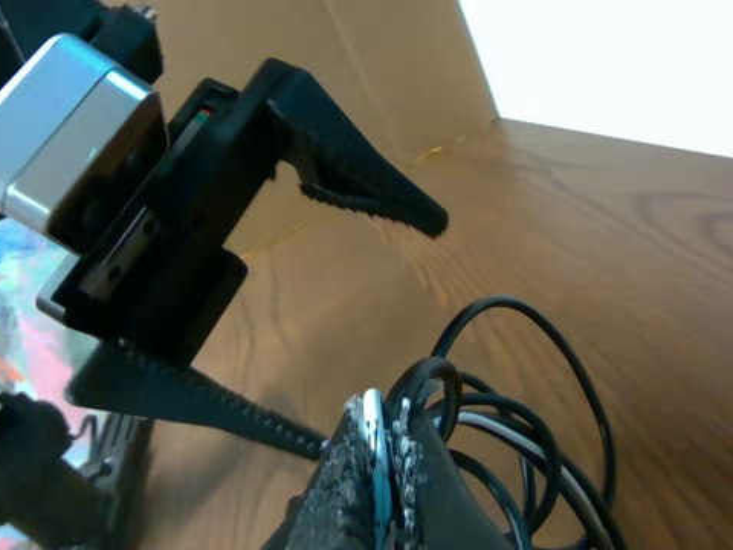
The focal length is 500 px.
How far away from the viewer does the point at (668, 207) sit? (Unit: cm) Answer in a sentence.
Seen from the camera, the point at (668, 207) lies at a depth of 50.3 cm.
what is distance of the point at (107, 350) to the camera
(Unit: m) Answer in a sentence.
Relative to the camera, the point at (107, 350) sits at a depth of 0.155 m.
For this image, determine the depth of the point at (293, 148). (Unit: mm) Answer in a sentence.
In this image, the depth of the point at (293, 148) is roughly 193 mm.
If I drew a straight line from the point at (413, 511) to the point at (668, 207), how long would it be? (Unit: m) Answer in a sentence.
The direct distance between the point at (413, 511) and the point at (668, 207) works out to 0.547 m.
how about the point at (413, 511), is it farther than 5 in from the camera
No.
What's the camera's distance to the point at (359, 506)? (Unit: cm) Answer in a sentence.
In camera coordinates, the point at (359, 506) has a depth of 6.4 cm.
